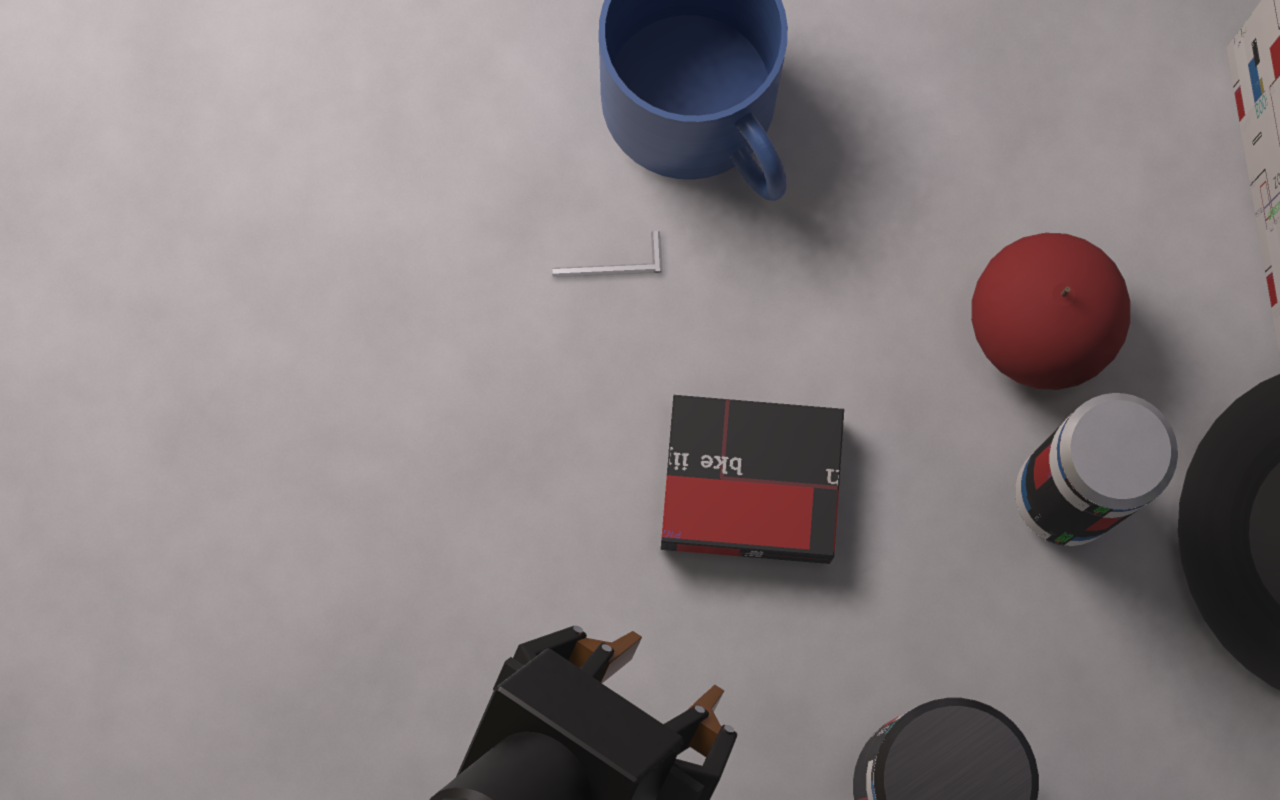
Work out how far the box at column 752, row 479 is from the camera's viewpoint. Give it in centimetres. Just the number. 116.0
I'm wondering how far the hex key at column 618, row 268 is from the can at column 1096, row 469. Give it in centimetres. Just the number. 28.0
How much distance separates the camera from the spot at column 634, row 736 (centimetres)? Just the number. 93.2
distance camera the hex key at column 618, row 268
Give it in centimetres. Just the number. 120.5
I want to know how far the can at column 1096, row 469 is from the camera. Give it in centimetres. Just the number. 105.5
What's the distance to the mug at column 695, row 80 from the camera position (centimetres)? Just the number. 122.5
